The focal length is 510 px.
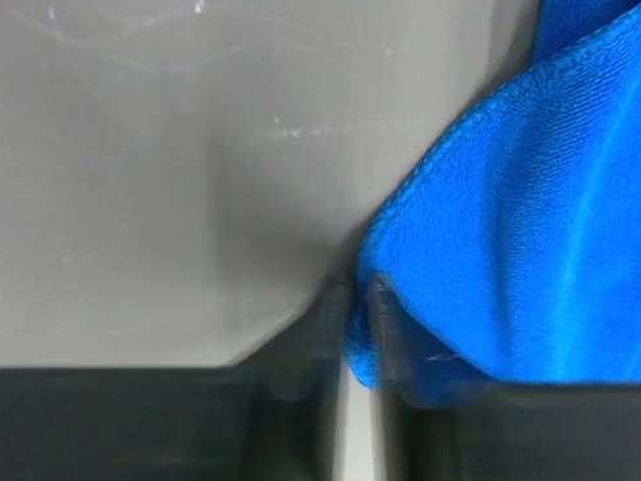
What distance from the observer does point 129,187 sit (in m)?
0.12

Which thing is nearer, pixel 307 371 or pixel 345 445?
pixel 307 371

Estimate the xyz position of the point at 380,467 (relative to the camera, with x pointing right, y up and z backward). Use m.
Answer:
(0.024, -0.090, -0.204)

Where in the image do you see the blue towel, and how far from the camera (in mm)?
(581, 233), 169 mm

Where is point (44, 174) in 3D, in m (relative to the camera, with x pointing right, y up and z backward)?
(-0.057, 0.014, -0.107)

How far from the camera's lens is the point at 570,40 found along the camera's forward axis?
132 mm

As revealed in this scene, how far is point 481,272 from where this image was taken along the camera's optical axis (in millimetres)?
163

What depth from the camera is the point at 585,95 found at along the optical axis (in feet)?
0.43

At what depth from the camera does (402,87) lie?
0.423 feet

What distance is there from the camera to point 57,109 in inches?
4.03

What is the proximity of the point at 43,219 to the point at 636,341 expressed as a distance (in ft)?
0.79

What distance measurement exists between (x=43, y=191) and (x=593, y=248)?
0.17 metres

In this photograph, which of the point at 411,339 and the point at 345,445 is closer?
the point at 411,339

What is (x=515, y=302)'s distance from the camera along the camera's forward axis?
173 millimetres

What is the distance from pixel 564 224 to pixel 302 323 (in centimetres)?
9.9

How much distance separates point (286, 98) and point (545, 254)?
0.325 ft

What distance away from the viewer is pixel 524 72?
0.441 ft

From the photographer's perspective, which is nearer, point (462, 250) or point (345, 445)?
point (462, 250)
